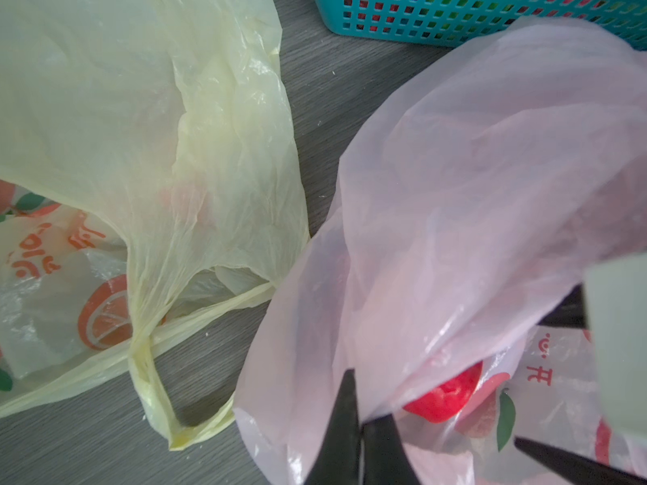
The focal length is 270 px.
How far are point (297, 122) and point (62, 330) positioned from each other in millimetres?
203

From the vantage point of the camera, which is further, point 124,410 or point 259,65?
point 124,410

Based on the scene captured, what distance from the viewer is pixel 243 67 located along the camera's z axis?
0.17 metres

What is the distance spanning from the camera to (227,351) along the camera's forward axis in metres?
0.22

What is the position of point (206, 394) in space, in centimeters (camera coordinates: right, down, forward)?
(-8.5, 10.5, 21.5)

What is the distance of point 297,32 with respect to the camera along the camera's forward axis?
22.2 cm

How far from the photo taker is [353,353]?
0.09 metres

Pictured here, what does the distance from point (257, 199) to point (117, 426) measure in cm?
18.4

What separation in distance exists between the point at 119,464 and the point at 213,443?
6.4 cm

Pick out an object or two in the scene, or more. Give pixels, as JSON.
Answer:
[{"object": "apple", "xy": [444, 399]}]

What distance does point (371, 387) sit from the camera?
0.261ft

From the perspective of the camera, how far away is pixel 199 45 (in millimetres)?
172

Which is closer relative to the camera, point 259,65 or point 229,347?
point 259,65

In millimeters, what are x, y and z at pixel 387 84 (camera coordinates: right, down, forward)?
(55, -124, 219)

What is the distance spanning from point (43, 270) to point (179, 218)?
83mm

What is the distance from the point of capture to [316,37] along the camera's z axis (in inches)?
8.71

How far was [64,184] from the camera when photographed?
166mm
